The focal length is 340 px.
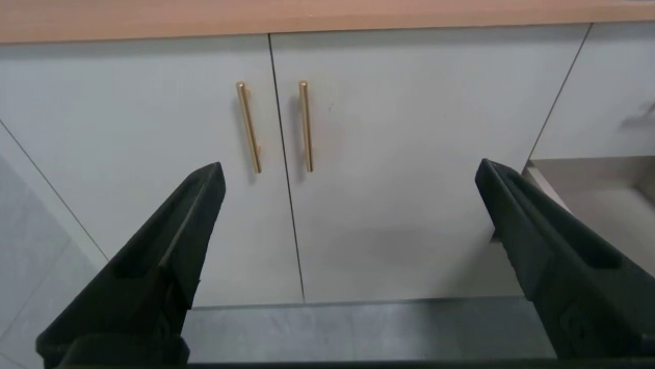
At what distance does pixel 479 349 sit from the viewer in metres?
0.82

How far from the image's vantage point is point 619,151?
1.722ft

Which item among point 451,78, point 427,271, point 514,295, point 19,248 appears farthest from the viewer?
point 514,295

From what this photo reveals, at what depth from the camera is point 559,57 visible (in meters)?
0.41

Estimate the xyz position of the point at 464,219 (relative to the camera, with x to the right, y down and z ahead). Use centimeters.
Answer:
(25.0, 6.5, 61.8)

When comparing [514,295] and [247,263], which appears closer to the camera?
[247,263]

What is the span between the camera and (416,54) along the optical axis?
0.40 metres

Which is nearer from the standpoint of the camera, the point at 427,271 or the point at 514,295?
the point at 427,271

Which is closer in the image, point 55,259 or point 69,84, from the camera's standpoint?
point 69,84

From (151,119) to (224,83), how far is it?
0.12 metres

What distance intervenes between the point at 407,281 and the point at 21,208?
28.12 inches

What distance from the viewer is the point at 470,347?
820mm

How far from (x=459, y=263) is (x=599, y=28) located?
477 mm

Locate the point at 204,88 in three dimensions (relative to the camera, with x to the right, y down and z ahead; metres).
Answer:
(-0.154, -0.119, 0.420)

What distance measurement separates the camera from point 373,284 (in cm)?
75.3

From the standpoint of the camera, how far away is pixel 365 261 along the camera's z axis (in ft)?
2.27

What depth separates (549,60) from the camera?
0.42m

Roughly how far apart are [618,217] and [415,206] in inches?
16.62

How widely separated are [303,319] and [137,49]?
2.337 ft

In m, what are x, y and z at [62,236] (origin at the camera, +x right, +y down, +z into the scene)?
(-0.472, 0.093, 0.593)

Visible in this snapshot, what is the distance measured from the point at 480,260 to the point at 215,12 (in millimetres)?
661

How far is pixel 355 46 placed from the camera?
0.39 metres

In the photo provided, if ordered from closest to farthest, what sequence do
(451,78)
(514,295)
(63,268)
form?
(451,78) → (63,268) → (514,295)
